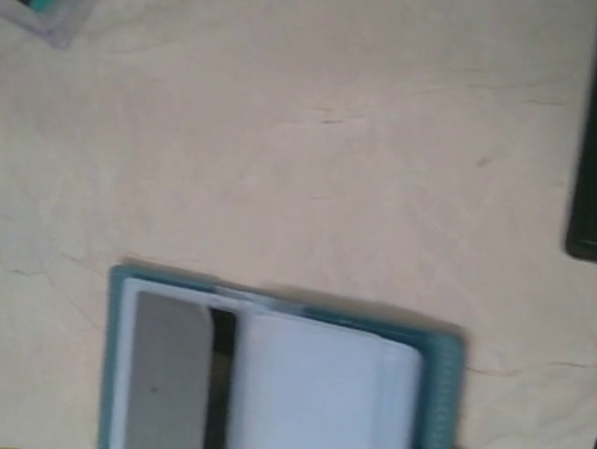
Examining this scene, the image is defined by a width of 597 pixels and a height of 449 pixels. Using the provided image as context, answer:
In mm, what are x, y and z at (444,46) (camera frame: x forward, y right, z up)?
(200, 47, 57)

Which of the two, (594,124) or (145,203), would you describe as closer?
(594,124)

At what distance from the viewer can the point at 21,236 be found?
12.54 inches

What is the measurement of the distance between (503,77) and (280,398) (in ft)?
0.424

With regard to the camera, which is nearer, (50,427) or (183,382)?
(183,382)

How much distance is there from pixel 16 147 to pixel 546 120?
25.7cm

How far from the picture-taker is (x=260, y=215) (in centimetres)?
23.9

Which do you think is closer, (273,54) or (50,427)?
(273,54)

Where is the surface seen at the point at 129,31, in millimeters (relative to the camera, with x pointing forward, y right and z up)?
(277, -74, 85)

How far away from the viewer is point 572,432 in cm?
17.9

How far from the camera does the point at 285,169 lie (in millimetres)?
233

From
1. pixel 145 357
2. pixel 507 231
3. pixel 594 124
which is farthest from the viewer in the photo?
pixel 145 357

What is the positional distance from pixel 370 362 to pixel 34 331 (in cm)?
19.4

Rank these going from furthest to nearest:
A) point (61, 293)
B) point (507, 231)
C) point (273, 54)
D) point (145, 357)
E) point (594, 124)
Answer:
point (61, 293)
point (145, 357)
point (273, 54)
point (507, 231)
point (594, 124)

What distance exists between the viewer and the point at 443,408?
0.193 metres

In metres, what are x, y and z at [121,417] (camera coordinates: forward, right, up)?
(0.264, -0.075, -0.082)

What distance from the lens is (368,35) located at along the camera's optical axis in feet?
0.705

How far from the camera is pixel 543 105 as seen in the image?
18.4 cm

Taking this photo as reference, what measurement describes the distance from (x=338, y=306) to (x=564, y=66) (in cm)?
10.5

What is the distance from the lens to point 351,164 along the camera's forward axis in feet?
0.716

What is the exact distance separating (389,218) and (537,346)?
6.1 centimetres

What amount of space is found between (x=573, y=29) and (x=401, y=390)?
0.118 metres

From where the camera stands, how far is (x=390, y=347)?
193 millimetres
